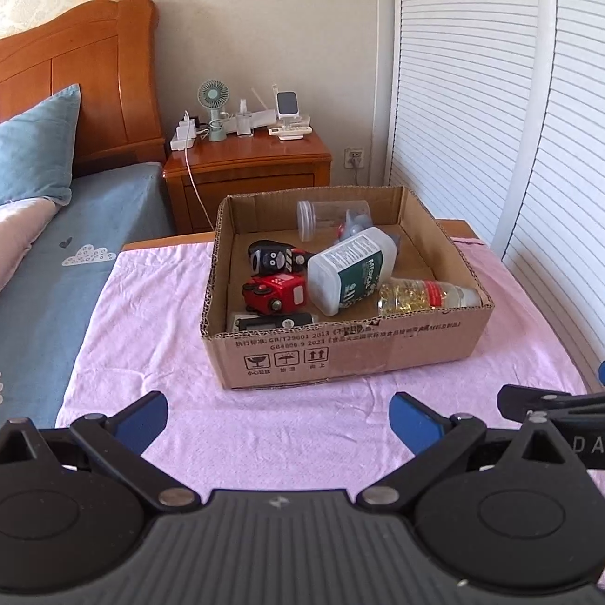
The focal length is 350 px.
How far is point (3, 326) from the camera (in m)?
0.50
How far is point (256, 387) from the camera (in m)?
0.31
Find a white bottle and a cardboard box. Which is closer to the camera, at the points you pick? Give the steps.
White bottle: pixel (351, 270), depth ≈ 30.8 cm
Cardboard box: pixel (356, 341), depth ≈ 27.3 cm
Depths: 27.3 < 30.8
Closer: cardboard box
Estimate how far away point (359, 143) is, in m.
1.26
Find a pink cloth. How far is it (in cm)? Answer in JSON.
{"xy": [327, 435], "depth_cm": 27.7}
